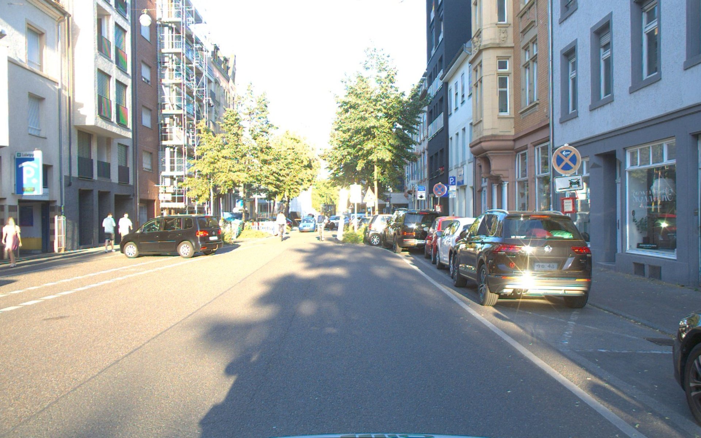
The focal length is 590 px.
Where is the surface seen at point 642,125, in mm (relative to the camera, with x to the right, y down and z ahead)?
(6770, -2018, 13925)

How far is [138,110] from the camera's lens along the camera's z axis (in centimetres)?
3698

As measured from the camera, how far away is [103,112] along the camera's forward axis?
96.6 feet

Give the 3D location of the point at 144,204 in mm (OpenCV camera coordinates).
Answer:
(-14380, -677, 39981)

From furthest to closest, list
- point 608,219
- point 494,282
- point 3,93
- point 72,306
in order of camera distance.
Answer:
point 3,93 > point 608,219 > point 72,306 > point 494,282

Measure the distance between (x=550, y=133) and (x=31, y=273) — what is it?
1776 centimetres

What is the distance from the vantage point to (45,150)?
2556 centimetres

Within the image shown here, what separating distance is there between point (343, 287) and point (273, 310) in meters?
3.40

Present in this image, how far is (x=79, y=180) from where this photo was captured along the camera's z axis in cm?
2880

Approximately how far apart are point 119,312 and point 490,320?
6.13m

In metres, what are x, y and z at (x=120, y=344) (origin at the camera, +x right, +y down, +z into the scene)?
(-2.88, 1.51, 7.20)

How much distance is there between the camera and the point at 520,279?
9690 millimetres

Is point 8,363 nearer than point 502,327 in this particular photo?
Yes

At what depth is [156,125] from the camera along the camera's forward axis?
40.9m

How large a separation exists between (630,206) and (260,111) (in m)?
33.0

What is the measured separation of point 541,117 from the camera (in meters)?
21.2

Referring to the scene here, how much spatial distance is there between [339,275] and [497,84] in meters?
12.7

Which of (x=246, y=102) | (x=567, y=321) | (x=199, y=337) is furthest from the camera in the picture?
(x=246, y=102)

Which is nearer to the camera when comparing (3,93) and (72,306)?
(72,306)

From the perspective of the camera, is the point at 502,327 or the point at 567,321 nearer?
the point at 502,327

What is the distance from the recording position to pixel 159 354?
22.0 feet

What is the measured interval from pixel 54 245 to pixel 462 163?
22.3 m

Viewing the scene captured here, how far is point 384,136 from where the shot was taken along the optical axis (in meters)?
34.9
